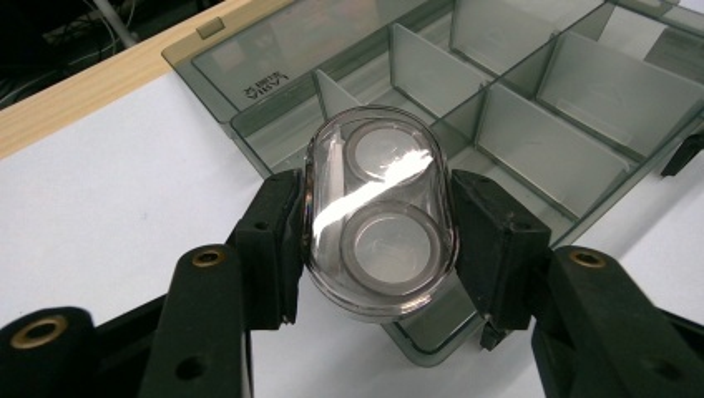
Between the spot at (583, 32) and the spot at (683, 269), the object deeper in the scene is the spot at (583, 32).
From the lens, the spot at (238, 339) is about 5.1 cm away.
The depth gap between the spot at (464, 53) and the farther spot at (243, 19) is 5.9 cm.
